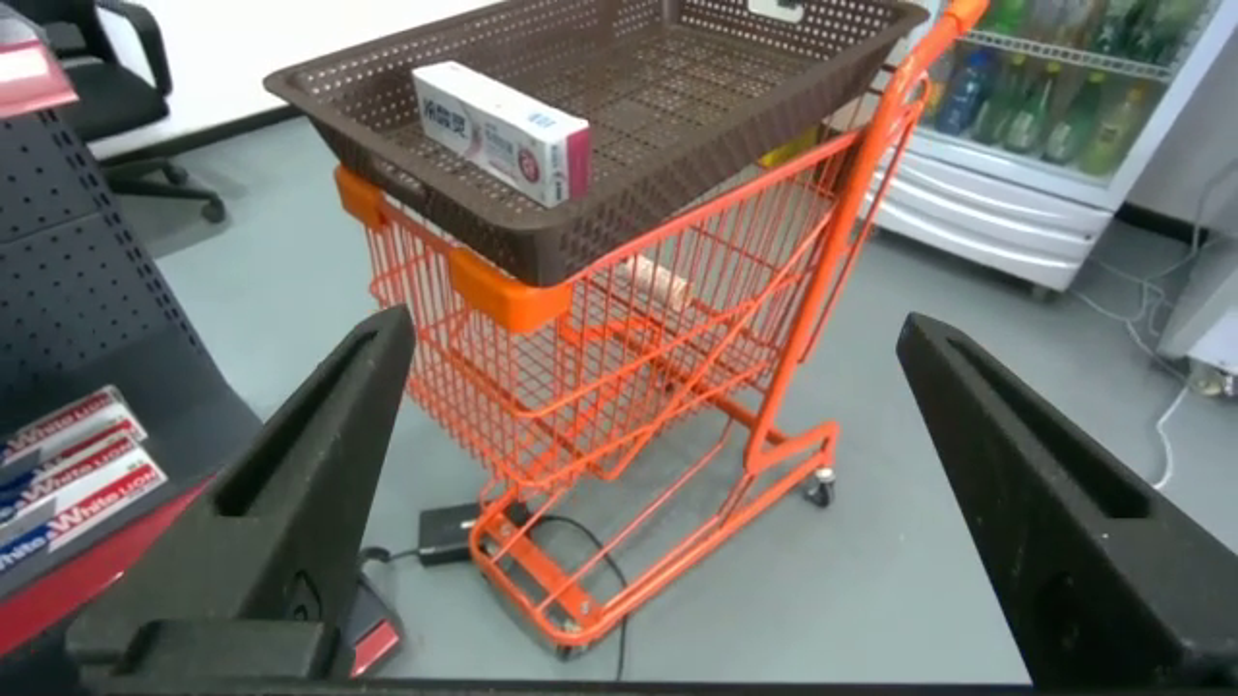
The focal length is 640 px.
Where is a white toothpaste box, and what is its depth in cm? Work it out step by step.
Location: (492, 124)
Edge pixels: (483, 167), (517, 92)
Apparent size = sqrt((517 - 483)**2 + (167 - 92)**2) = 82 px
Physical size ~ 6.4 cm
Depth = focal length * physical size / apparent size = 640 * 6.4 / 82 = 50.0 cm
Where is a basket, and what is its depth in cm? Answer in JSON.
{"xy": [699, 80], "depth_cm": 64.1}
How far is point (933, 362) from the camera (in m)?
0.116
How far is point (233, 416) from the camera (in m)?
0.702
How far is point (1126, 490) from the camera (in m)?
0.083
